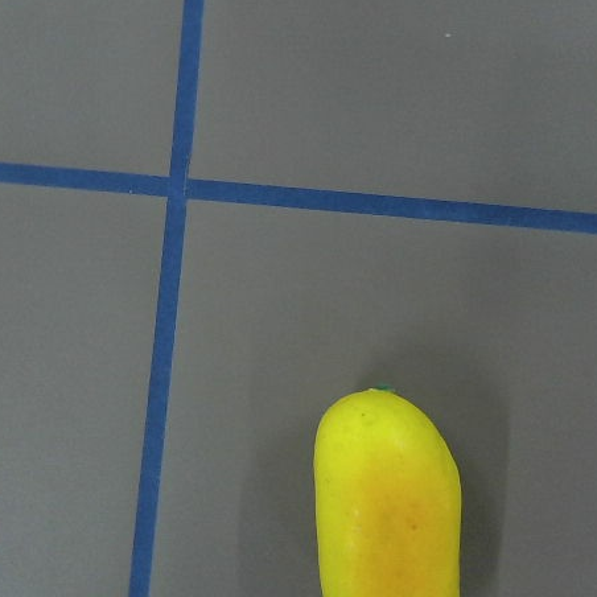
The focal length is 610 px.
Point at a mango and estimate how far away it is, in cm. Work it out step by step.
Pixel: (385, 468)
Opposite edges: (316, 492), (460, 492)
Apparent size = 460 - 316 = 144 px
Physical size ≈ 5.8 cm
Distance from the camera = focal length · physical size / apparent size = 610 · 5.8 / 144 = 24.6 cm
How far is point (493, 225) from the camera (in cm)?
29.2
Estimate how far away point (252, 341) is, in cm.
29.5
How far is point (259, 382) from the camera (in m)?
0.295
